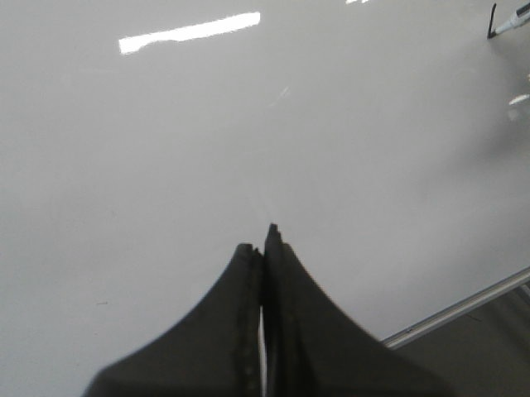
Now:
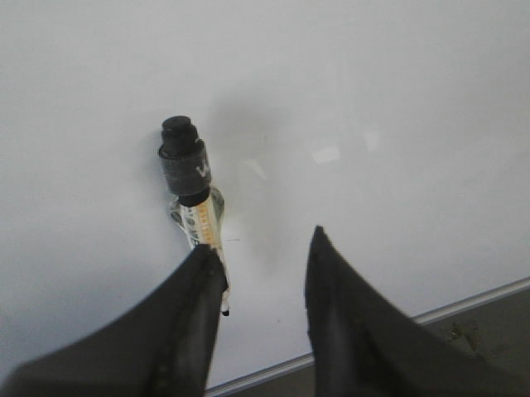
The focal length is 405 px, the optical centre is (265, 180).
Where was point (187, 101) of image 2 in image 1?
[47, 189]
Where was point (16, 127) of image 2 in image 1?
out of view
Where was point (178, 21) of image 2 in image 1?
[34, 137]
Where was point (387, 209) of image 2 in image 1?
hidden
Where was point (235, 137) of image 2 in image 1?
[89, 213]
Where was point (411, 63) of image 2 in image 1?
[212, 152]
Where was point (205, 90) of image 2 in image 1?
[60, 180]
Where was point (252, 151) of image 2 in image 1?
[105, 223]
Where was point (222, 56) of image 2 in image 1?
[69, 157]
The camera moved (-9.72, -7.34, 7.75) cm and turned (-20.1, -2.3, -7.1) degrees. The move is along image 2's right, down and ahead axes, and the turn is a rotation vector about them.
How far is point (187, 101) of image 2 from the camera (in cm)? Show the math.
Same point in image 1: (47, 189)
Lens distortion: small
With the camera's turn undone = (47, 189) rotated by (20.1, 2.3, 7.1) degrees = (63, 15)
Parallax in x = 63 - 187 = -124 px
Pixels from centre = 63 - 265 = -202 px
Depth = (focal length × move right - pixels from centre × move ahead) / parallax = (405 × (-9.72) - (-202) × 7.75) / (-124) = (-3936.6 - (-1565.5)) / (-124) = -2371.1 / (-124) = 19.1 cm
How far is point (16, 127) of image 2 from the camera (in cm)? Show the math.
Same point in image 1: out of view, so can't triangulate
Estimated depth ≈ 18.2 cm
